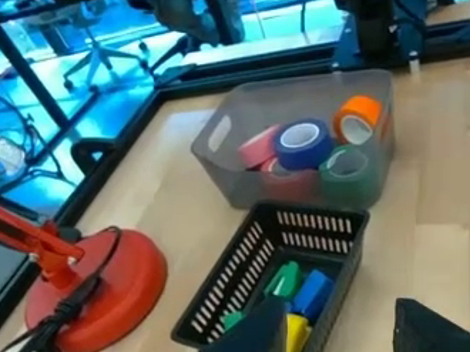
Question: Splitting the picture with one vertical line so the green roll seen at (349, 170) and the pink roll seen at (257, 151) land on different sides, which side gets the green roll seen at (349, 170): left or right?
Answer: right

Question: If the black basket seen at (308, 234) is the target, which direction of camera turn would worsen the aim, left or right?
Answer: left

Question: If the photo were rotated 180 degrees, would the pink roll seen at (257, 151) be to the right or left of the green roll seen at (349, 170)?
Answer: right

